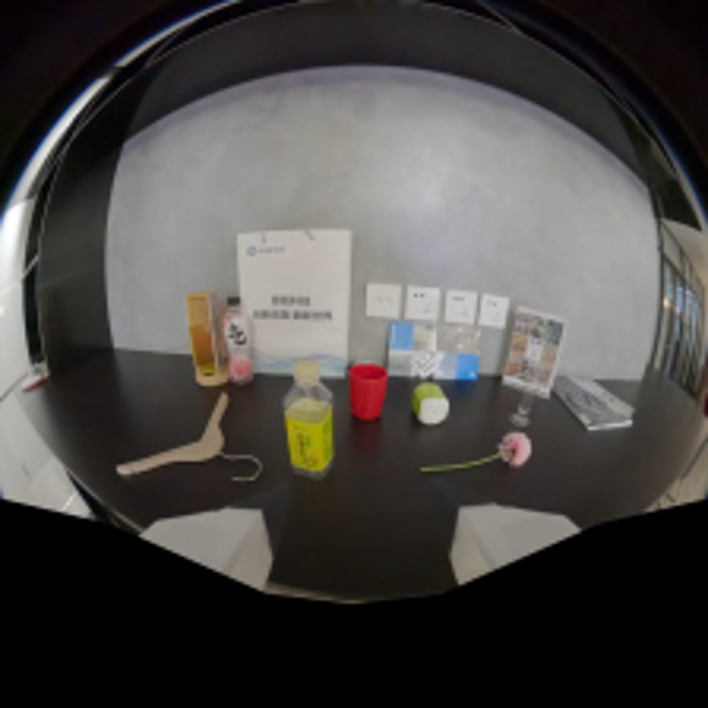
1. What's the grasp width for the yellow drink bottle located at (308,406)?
5.1 centimeters.
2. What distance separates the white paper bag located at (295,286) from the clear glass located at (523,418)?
57.7 centimeters.
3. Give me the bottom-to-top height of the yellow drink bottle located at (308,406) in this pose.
16.4 centimeters.
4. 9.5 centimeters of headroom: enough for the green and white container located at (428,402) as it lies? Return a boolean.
True
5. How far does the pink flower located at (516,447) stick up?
4.4 centimeters.
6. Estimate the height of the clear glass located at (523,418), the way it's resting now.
7.1 centimeters.
